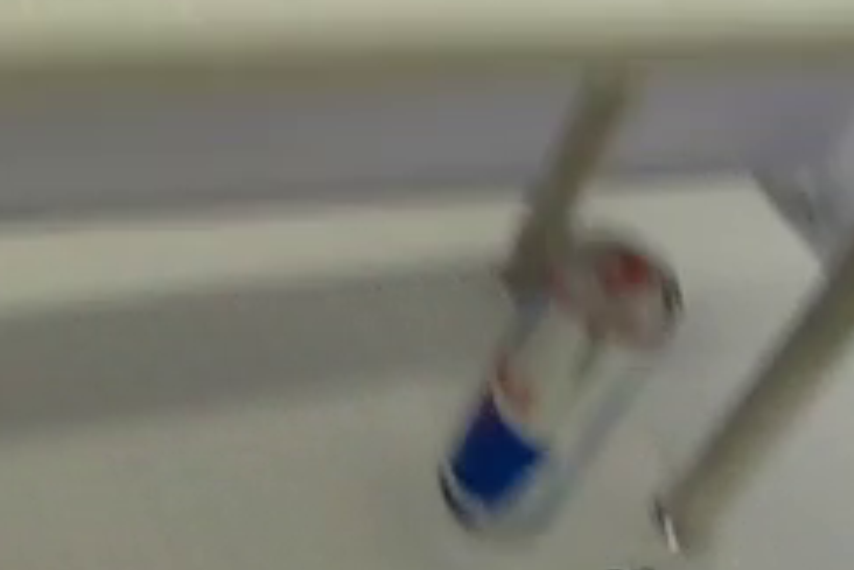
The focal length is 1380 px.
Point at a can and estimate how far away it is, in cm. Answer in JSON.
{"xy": [575, 351], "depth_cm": 51.4}
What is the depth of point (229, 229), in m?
0.772
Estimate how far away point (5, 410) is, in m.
0.570
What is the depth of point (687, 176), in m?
0.936
